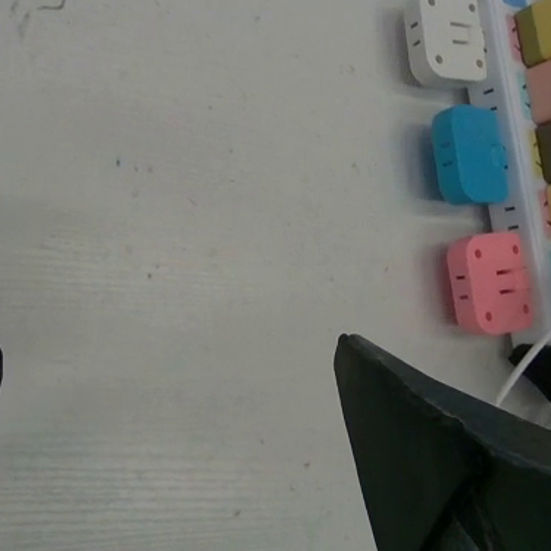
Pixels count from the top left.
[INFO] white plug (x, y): (445, 35)
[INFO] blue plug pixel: (470, 155)
